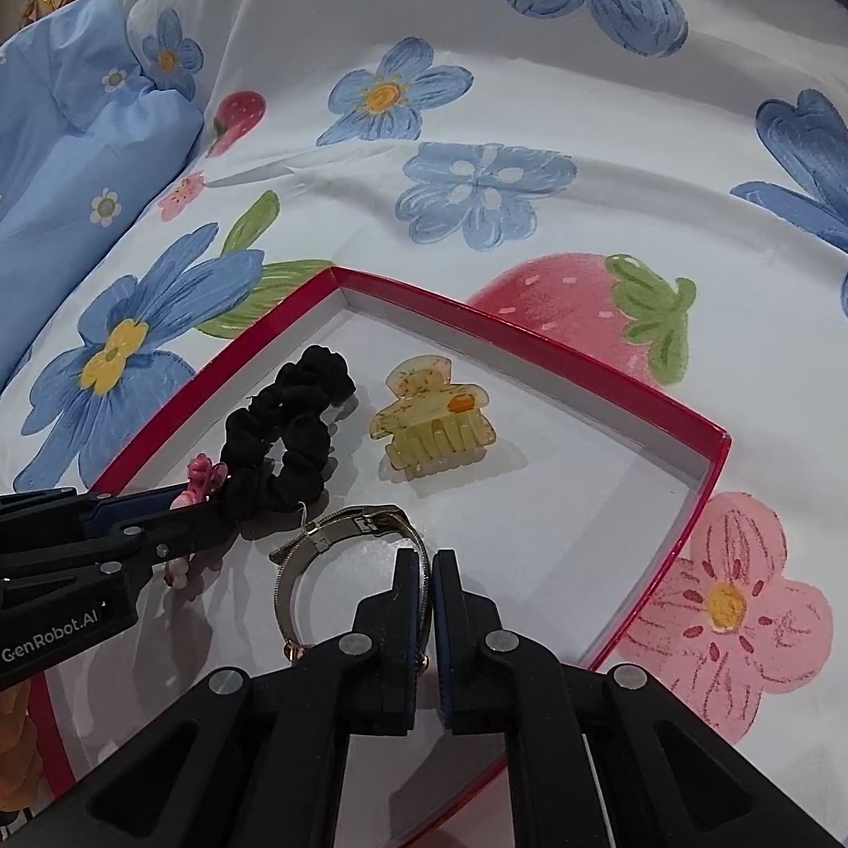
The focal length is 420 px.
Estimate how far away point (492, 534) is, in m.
0.14
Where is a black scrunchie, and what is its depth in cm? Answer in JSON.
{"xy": [286, 411], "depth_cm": 17.0}
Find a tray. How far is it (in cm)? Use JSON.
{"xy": [573, 515], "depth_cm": 13.0}
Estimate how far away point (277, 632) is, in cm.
13.5
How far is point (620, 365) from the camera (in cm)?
14.8
